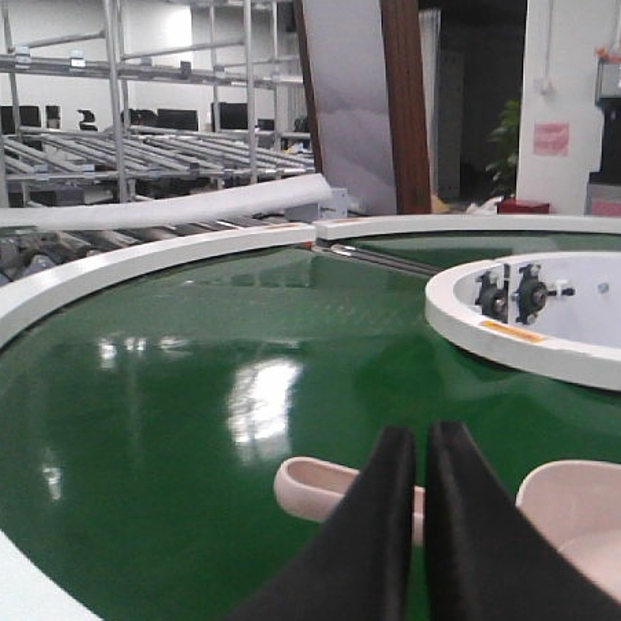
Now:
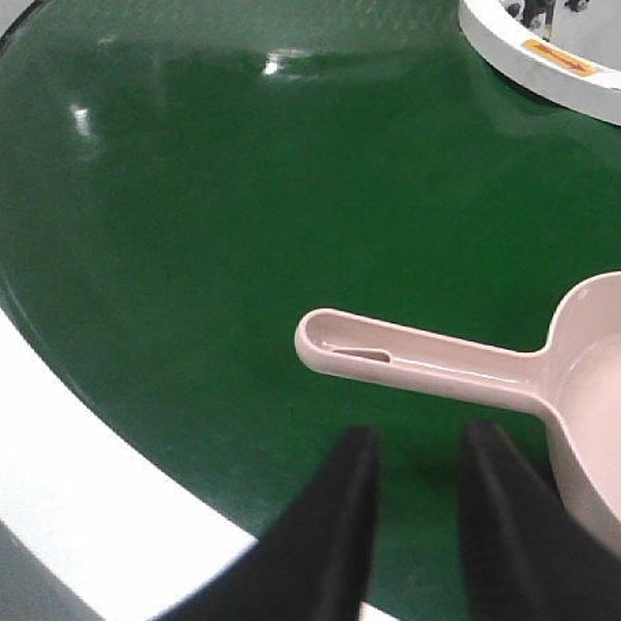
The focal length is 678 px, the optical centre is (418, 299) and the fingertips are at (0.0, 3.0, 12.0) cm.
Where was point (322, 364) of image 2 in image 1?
[300, 502]
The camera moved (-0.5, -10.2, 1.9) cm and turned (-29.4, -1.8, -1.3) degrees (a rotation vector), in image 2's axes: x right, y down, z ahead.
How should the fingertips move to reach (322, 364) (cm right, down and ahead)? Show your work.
Same point in image 1: (300, 502)
Lens distortion: small
Corrected for the turn = (300, 502) rotated by (29.4, 1.8, 1.3) degrees = (324, 143)
Disparity in y = 143 - 364 = -221 px
Pixels from centre = 143 - 299 = -156 px
Depth = (focal length · move down - pixels from centre · move ahead) / disparity = (678 · (-10.2) - (-156) · 1.9) / (-221) = (-6915.6 - (-296.4)) / (-221) = -6619.2 / (-221) = 30.0 cm
Right of the camera = (x - centre x) · depth / focal length = (322 - 418) · 30.0 / 678 = -4.2 cm
Down from the camera = (y - centre y) · depth / focal length = (364 - 299) · 30.0 / 678 = 2.9 cm
Offset = (right, down, depth) - fingertips = (-4.2, 2.9, 30.0) - (0.0, 3.0, 12.0) = (-4.2, -0.1, 18.0) cm
Is that point where the fingertips would close? no
